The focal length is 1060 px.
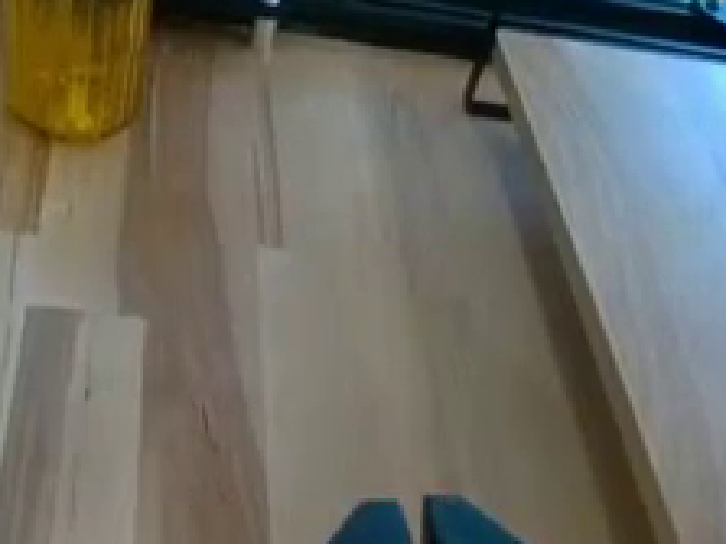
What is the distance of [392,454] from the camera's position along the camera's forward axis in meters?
0.378

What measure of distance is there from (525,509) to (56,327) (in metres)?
0.182

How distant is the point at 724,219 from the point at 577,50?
0.423 ft

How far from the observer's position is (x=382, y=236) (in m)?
0.468

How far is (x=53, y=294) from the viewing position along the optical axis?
394mm

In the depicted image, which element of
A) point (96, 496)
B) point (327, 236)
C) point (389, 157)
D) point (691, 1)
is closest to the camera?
point (96, 496)

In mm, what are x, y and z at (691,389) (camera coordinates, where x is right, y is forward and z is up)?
(115, 375, -42)

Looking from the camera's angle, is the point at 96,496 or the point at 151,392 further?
the point at 151,392

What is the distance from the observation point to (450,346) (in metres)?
0.426

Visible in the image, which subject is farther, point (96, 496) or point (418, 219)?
point (418, 219)

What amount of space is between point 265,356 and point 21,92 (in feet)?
0.538

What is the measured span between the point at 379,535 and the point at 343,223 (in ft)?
1.242

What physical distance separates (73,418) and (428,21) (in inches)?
12.75

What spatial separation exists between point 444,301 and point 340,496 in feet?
0.383

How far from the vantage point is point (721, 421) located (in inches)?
14.47

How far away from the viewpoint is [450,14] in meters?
0.598

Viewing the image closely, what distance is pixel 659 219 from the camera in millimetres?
449

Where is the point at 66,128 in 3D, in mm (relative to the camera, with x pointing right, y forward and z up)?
(-129, 459, 61)

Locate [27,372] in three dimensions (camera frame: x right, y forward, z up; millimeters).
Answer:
(-118, 365, -36)

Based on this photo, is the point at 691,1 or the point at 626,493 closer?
the point at 626,493

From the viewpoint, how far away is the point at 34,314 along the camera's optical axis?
15.15 inches

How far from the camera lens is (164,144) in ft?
1.568

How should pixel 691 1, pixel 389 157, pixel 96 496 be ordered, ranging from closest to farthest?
1. pixel 96 496
2. pixel 389 157
3. pixel 691 1
